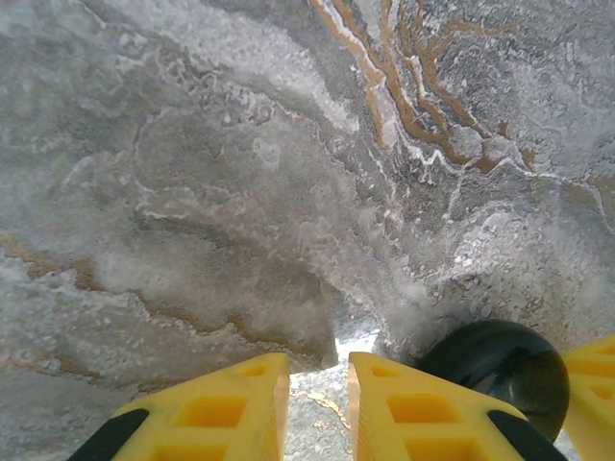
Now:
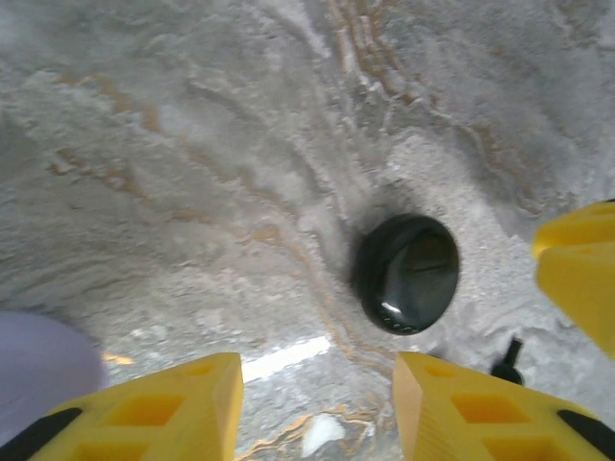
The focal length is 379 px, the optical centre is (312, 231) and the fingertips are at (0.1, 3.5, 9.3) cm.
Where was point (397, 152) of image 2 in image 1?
[469, 241]
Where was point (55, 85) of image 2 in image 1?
out of view
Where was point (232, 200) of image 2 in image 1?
[220, 355]
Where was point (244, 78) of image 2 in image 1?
[224, 190]
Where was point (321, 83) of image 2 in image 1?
[347, 170]
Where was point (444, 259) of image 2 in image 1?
[550, 404]
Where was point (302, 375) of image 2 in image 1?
out of view
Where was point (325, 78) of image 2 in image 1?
[353, 162]
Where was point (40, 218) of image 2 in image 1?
out of view
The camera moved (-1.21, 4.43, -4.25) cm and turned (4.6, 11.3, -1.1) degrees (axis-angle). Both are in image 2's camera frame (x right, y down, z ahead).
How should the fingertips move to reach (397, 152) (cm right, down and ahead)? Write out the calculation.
Match in image 1: (469, 241)
Lens distortion: small
Corrected for the turn = (469, 241) rotated by (-4.6, -11.3, 1.1) degrees = (387, 272)
Parallax in y = 272 - 152 = 120 px
Pixels from centre = 272 - 231 = 41 px
Depth = (focal length * move down - pixels from centre * move ahead) / parallax = (379 * 4.43 - 41 * (-4.25)) / 120 = (1678.97 - (-174.25)) / 120 = 1853.22 / 120 = 15.4 cm
Right of the camera = (x - centre x) * depth / focal length = (397 - 312) * 15.4 / 379 = 3.5 cm
Down from the camera = (y - centre y) * depth / focal length = (152 - 231) * 15.4 / 379 = -3.2 cm
Offset = (right, down, depth) - fingertips = (3.5, -3.2, 15.4) - (0.1, 3.5, 9.3) = (3.4, -6.7, 6.1) cm
Is that point where the fingertips would close? no
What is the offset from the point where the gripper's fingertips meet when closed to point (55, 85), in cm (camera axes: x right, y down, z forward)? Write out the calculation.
Match in image 1: out of view, so can't triangulate
Depth: about 9.2 cm
Right of the camera = (x - centre x) * depth / focal length = (55 - 312) * 9.2 / 379 = -6.2 cm
Down from the camera = (y - centre y) * depth / focal length = (85 - 231) * 9.2 / 379 = -3.5 cm
Offset = (right, down, depth) - fingertips = (-6.2, -3.5, 9.2) - (0.1, 3.5, 9.3) = (-6.3, -7.0, -0.1) cm
Is that point where the fingertips would close? no
